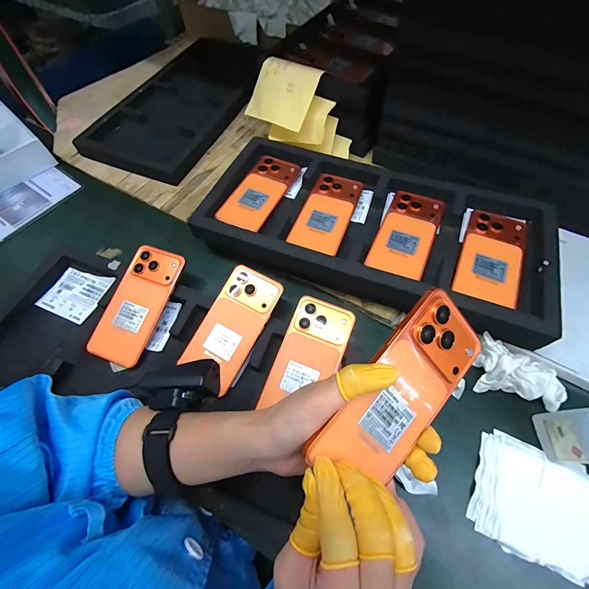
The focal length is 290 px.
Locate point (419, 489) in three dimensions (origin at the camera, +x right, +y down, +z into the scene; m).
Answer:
(0.141, 0.219, 0.332)

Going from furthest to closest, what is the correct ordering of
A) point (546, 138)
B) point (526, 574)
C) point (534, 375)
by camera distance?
point (546, 138) → point (534, 375) → point (526, 574)

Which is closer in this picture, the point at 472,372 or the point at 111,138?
the point at 472,372

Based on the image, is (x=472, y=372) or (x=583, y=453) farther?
(x=472, y=372)

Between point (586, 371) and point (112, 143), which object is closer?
point (586, 371)

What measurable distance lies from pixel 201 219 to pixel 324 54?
17.00 inches

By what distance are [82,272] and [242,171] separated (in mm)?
298

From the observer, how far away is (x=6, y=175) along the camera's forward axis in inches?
22.82

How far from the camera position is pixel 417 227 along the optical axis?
0.425 m

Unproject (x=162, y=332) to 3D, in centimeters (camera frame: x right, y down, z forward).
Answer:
(-18.4, 5.3, 41.0)

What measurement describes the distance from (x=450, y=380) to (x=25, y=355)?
0.513m

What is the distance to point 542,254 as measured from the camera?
14.80 inches

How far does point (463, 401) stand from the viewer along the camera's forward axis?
382 mm

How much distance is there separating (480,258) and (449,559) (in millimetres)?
347

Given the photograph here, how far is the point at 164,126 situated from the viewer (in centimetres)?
63.6

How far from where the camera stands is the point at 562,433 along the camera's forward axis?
12.66 inches

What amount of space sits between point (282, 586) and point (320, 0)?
1087 mm

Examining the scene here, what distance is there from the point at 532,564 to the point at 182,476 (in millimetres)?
364

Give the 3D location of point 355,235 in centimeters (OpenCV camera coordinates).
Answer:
(8.7, -8.4, 42.5)

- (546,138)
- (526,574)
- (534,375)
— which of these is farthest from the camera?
(546,138)

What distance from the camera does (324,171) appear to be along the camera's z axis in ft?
1.587

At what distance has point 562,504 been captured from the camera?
32.1 centimetres

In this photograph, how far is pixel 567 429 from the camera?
0.316 metres
